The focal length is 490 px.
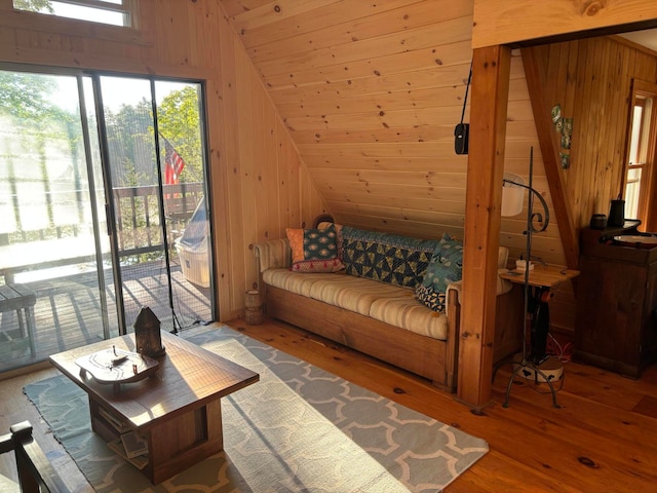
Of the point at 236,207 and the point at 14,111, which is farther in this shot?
the point at 236,207

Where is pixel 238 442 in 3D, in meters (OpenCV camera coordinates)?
(-0.46, 1.01, 2.55)

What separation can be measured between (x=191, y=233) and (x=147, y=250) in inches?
15.5

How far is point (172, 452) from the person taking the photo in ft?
7.60

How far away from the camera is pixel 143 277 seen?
12.5 feet

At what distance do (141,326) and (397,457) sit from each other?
1440mm

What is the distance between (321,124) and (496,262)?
193 cm

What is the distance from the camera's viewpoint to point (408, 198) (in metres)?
3.97

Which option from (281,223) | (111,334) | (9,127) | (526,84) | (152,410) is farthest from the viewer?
(281,223)

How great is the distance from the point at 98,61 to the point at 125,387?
2243 millimetres

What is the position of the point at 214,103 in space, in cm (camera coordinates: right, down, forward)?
(-91, -114, 395)

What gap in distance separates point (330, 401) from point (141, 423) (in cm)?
123

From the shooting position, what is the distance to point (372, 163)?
390 centimetres

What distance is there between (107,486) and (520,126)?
9.22ft

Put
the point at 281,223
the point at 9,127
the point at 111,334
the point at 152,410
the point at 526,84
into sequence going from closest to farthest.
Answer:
the point at 152,410 < the point at 526,84 < the point at 9,127 < the point at 111,334 < the point at 281,223

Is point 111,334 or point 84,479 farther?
point 111,334

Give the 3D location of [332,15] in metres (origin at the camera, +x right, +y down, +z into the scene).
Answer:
(0.02, -1.39, 2.99)

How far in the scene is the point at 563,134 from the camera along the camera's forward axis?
297cm

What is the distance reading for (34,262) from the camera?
3307 millimetres

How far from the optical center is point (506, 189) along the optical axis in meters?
2.73

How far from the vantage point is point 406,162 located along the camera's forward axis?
12.0 feet

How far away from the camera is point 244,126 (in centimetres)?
417

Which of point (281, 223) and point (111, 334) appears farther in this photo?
point (281, 223)
